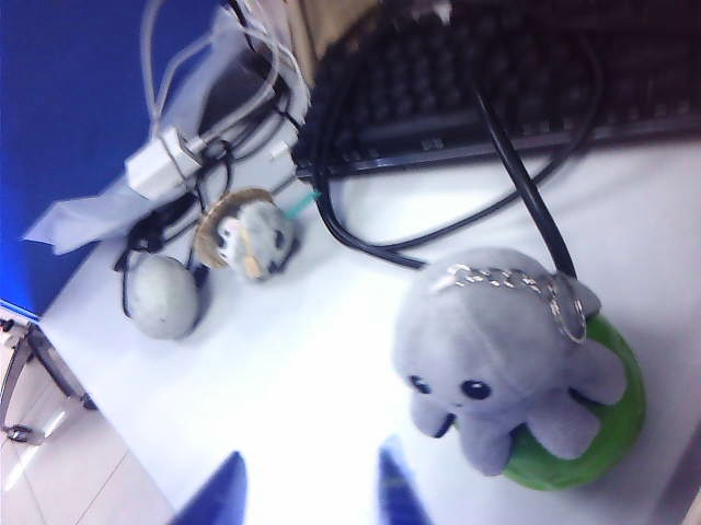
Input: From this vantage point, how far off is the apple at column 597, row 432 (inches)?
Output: 6.4
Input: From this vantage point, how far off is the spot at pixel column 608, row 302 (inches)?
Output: 10.1
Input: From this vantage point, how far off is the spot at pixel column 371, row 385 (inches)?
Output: 11.8
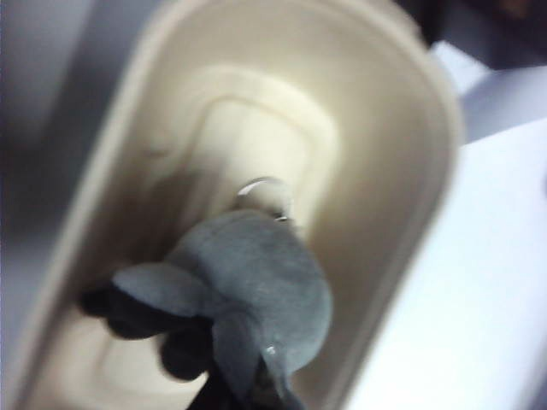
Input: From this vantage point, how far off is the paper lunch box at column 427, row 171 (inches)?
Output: 5.5
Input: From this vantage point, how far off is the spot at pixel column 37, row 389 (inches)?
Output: 5.3
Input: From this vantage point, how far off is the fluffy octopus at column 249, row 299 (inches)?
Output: 4.2
